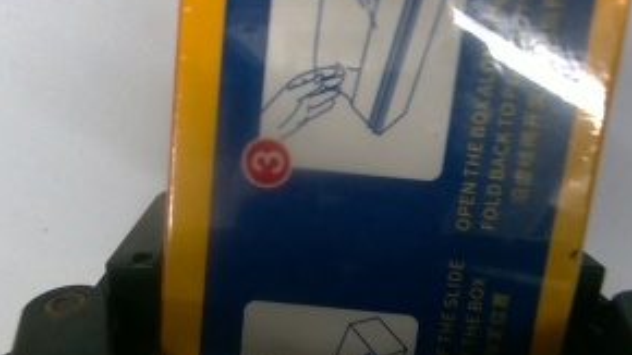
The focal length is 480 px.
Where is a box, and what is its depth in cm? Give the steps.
Position in the image: (397, 59)
Endpoints: (171, 183), (589, 204)
Apparent span = √((589 - 171)² + (204 - 183)²) = 419 px
Actual span ≈ 5.8 cm
Depth = focal length × actual span / apparent span = 480 × 5.8 / 419 = 6.6 cm
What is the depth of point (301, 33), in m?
0.06
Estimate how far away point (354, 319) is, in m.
0.07
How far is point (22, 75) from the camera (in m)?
0.12
